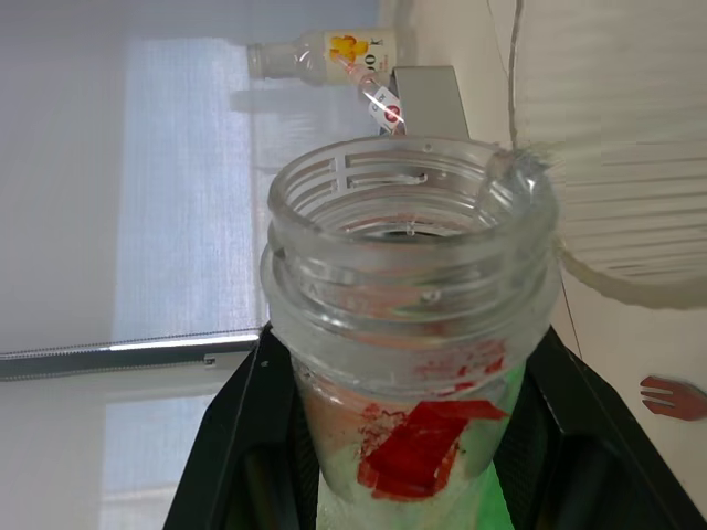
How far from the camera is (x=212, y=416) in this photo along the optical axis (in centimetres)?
6.3

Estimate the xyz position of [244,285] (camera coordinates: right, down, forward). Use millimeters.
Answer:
(-194, 37, 785)

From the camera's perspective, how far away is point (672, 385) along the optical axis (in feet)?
0.544

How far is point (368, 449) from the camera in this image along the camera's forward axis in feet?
0.197

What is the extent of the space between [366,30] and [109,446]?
28.81 inches

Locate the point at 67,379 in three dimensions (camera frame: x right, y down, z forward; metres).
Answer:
(-0.476, 0.191, 0.720)

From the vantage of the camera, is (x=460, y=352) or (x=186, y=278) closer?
(x=460, y=352)

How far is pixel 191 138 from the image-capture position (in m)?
0.825

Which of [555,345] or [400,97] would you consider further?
[400,97]

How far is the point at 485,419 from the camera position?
0.198 feet

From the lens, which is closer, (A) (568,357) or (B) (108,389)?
(A) (568,357)

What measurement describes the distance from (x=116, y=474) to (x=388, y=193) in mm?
810

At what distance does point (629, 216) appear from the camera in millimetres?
180

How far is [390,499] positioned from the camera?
62 mm

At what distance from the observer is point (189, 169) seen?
2.665 feet

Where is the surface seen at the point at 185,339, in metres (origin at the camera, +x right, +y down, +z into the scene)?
(-0.290, 0.129, 0.752)

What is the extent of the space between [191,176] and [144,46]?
0.289 meters

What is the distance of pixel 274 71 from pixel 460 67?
0.793ft

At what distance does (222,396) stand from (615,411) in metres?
0.057

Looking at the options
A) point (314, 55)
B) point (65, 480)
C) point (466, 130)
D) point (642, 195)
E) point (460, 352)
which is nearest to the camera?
point (460, 352)

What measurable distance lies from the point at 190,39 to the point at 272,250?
3.189 ft

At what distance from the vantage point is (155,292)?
0.765m

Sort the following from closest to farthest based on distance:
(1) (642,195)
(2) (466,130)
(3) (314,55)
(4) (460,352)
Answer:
(4) (460,352) < (1) (642,195) < (2) (466,130) < (3) (314,55)
